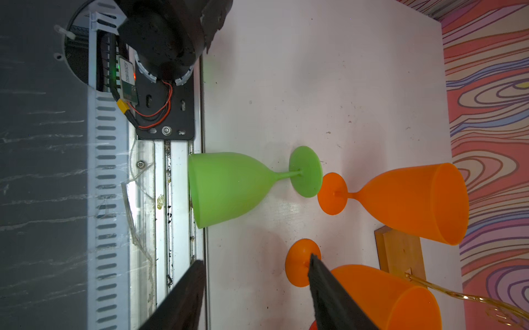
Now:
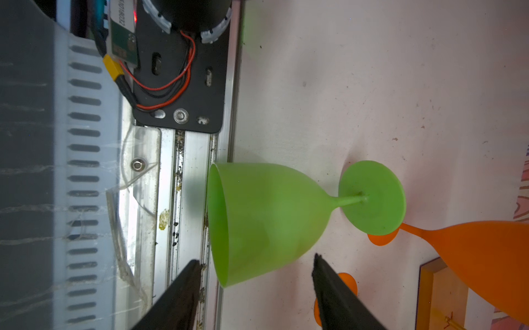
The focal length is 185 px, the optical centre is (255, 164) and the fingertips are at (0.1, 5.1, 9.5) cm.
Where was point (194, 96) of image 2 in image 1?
[174, 118]
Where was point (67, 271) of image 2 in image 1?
[96, 240]
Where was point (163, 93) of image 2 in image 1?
[154, 118]
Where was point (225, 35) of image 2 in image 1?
[191, 79]
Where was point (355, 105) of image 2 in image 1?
[291, 112]
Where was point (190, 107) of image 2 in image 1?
[172, 125]
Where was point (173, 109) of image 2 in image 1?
[161, 126]
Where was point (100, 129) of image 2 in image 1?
[115, 144]
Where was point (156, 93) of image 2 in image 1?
[150, 118]
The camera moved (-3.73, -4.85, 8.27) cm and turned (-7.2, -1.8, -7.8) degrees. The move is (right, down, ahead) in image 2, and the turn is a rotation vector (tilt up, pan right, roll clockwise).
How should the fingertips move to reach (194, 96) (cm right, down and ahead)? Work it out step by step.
Match in image 1: (174, 118)
Lens distortion: small, but non-square pixels can throw off triangulation
Depth by eye ≈ 15.5 cm
Right of the camera ≈ -5.1 cm
Down from the camera ≈ -5.3 cm
Offset = (right, down, depth) - fingertips = (-5.1, -5.3, 15.5) - (0.1, 5.1, 9.5) = (-5.2, -10.4, 6.0) cm
Between the fingers? no
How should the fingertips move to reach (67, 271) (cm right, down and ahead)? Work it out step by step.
Match in image 1: (96, 240)
Lens distortion: small
Corrected for the turn = (96, 240) rotated by (7.2, 1.8, 7.8) degrees = (104, 192)
Parallax in y = 192 - 271 = -79 px
Pixels from centre = 192 - 164 = 28 px
Depth = (focal length * move down - pixels from centre * move ahead) / parallax = (185 * (-4.85) - 28 * 8.27) / (-79) = (-897.25 - 231.56) / (-79) = -1128.81 / (-79) = 14.3 cm
Right of the camera ≈ -14.6 cm
Down from the camera ≈ 7.7 cm
Offset = (right, down, depth) - fingertips = (-14.6, 7.7, 14.3) - (0.1, 5.1, 9.5) = (-14.7, 2.6, 4.8) cm
Between the fingers? no
